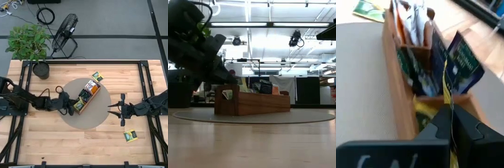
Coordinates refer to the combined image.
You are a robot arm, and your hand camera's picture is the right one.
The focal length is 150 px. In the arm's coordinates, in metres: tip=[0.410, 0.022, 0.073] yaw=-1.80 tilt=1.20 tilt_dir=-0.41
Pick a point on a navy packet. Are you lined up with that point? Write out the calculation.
Navy packet: at (463, 65)
Where the gripper would land if lowered straight down: (417, 150)
Offset right in the picture ≈ 0.021 m
Offset up in the picture ≈ 0.071 m
Picture right, in the arm's axes = (cos(yaw), sin(yaw)) = (cos(-1.80), sin(-1.80)) = (-0.227, -0.974)
Picture up, in the arm's axes = (-sin(yaw), cos(yaw)) = (0.974, -0.227)
Move = offset right · picture right + offset up · picture up = 0.021 · (-0.227, -0.974) + 0.071 · (0.974, -0.227) = (0.064, -0.037) m
Goal = tip + move = (0.410, 0.022) + (0.064, -0.037) = (0.474, -0.015) m
Length of the move = √(0.064² + (-0.037)²) = 0.074 m
Lined up (within 0.02 m)? 0.074 ≥ 0.02, so no
